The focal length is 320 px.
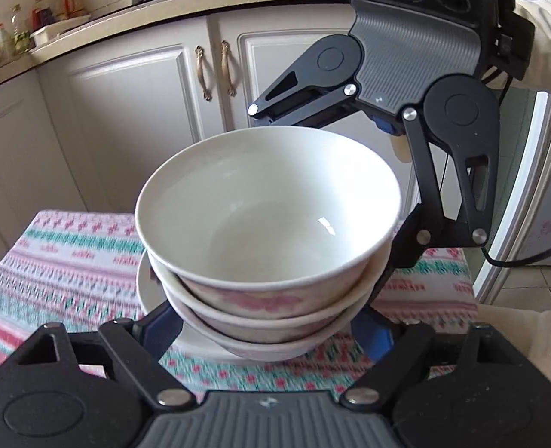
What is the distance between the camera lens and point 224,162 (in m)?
0.167

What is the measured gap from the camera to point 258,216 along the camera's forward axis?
0.171m

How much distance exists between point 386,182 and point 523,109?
81.9cm

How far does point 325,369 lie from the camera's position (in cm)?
21.7

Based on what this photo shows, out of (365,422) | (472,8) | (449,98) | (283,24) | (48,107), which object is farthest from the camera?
(48,107)

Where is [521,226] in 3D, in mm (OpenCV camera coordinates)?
(535, 4, 546)

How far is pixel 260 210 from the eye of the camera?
17.2cm

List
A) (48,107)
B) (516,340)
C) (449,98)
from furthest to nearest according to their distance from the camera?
(48,107) → (516,340) → (449,98)

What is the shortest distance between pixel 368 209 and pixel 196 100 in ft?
2.363

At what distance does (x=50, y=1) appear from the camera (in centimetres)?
82.9

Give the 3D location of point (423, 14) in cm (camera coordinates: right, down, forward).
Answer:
(7.7, -10.8, 12.6)

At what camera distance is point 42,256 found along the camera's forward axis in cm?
33.7

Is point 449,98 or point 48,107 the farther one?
point 48,107

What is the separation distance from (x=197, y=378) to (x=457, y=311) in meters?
0.220

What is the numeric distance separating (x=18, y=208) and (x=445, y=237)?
3.514 feet

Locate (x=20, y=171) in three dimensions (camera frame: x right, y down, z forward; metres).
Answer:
(-0.785, -0.166, 0.750)

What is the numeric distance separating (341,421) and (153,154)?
0.945 m

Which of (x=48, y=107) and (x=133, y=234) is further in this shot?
(x=48, y=107)

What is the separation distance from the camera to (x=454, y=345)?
0.301 ft

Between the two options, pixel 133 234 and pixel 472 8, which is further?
pixel 133 234

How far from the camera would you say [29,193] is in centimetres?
79.9

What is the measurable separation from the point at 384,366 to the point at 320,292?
3.4cm

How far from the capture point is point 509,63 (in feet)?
0.414
